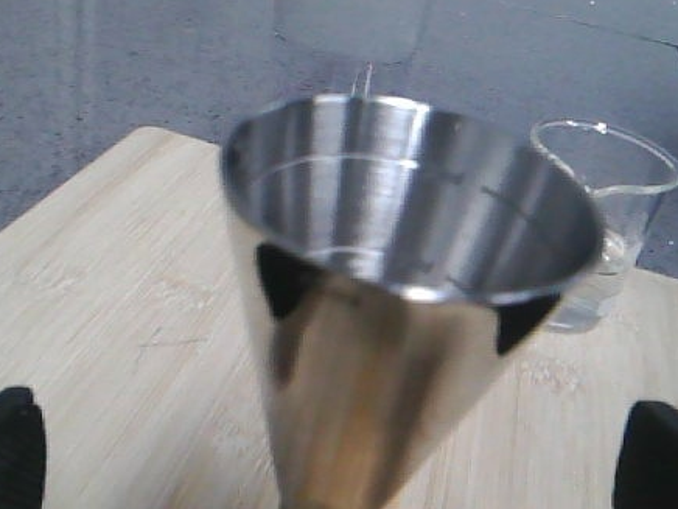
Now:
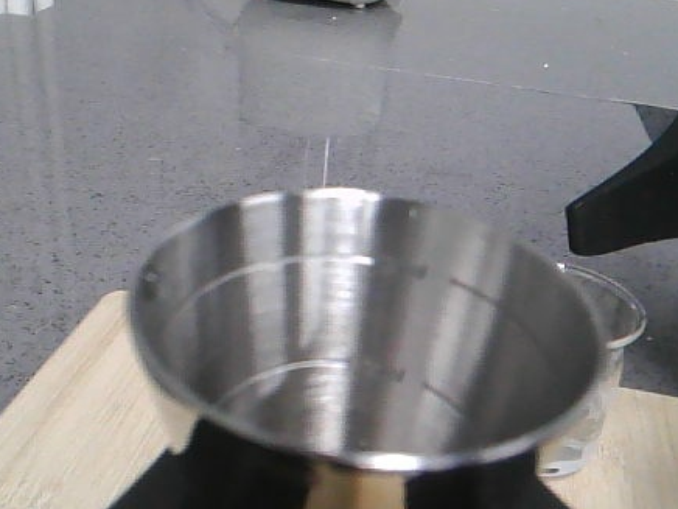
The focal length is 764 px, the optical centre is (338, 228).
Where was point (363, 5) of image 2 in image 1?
out of view
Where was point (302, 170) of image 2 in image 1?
[338, 60]
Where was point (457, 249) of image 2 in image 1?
moved
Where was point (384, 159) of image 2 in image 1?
[421, 61]
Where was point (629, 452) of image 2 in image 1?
[642, 322]
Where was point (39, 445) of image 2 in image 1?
[65, 239]
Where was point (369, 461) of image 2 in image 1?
moved
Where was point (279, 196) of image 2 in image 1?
moved
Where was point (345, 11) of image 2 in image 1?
out of view
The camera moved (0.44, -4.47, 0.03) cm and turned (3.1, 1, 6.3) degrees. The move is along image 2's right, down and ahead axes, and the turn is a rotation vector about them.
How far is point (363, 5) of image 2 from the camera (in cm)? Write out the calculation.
Match in image 1: out of view, so can't triangulate
Depth ≈ 98.5 cm
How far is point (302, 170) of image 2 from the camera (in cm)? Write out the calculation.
Match in image 1: (338, 60)
Lens distortion: small
Corrected for the turn = (338, 60) rotated by (-3.1, -1, -6.3) degrees = (309, 104)
Parallax in y = 104 - 170 = -66 px
Pixels from centre = 104 - 228 = -124 px
Depth = (focal length · move down - pixels from centre · move ahead) / parallax = (764 · (-4.47) - (-124) · 0.03) / (-66) = (-3415.08 - (-3.72)) / (-66) = -3411.36 / (-66) = 51.7 cm
